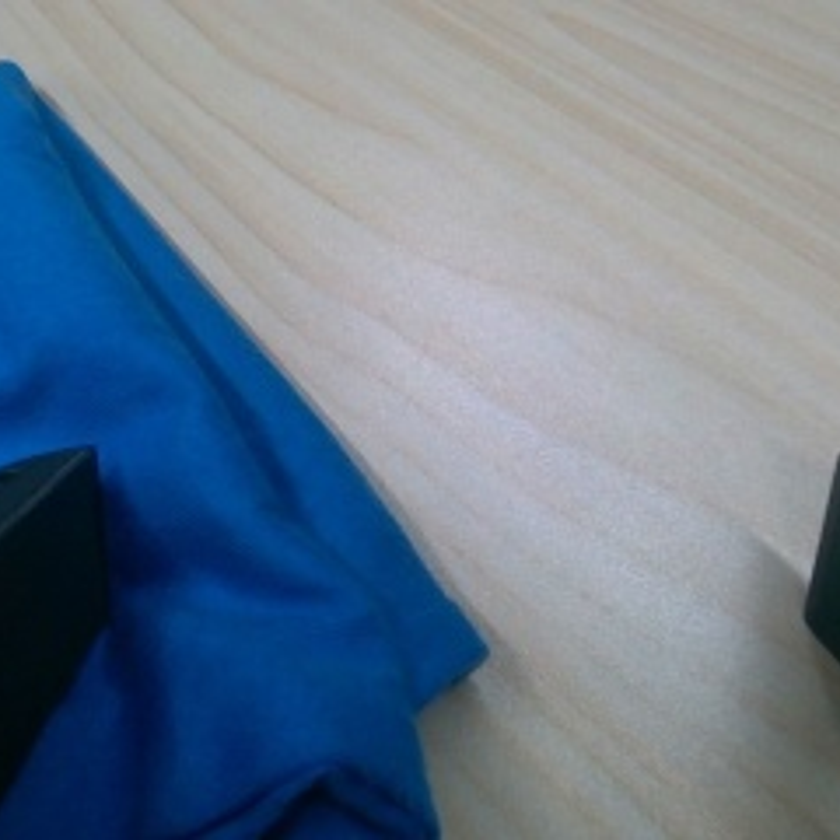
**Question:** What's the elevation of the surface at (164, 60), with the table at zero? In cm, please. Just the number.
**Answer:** 0

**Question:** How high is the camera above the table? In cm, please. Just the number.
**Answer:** 10

